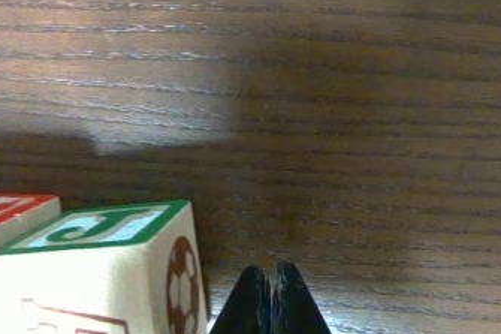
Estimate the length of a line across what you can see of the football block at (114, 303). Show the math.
Actual span ≈ 3.5 cm
Edge pixels: (11, 314), (202, 295)
Span in pixels = √((202 − 11)² + (314 − 295)²) = 192 px
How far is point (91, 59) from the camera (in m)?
0.106
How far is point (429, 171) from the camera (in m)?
0.101
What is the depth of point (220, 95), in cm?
10.4
